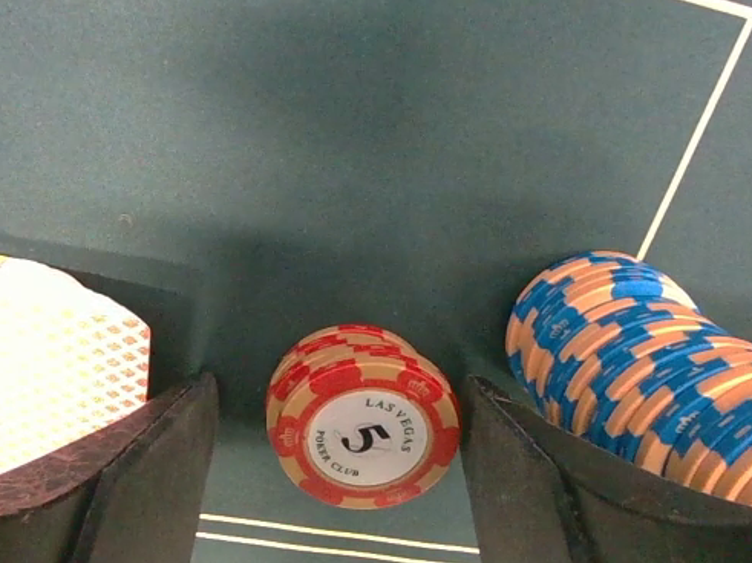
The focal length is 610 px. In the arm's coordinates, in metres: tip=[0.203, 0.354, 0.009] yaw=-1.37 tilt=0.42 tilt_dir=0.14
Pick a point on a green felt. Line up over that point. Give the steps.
Green felt: pixel (322, 113)
Going straight down, the gripper lands at: (337, 385)
Gap right in the image ≈ -0.003 m
Gap up in the image ≈ 0.065 m
Image right, in the arm's axes = (cos(yaw), sin(yaw)) = (cos(-1.37), sin(-1.37)) = (0.199, -0.980)
Image up, in the arm's axes = (-sin(yaw), cos(yaw)) = (0.980, 0.199)
Move = gap right * image right + gap up * image up = -0.003 * (0.199, -0.980) + 0.065 * (0.980, 0.199) = (0.063, 0.016) m
Goal = tip + move = (0.203, 0.354) + (0.063, 0.016) = (0.266, 0.370) m
Length of the move = sqrt(0.063^2 + 0.016^2) = 0.065 m
Already lined up (within 0.02 m)? 0.065 >= 0.02, so no
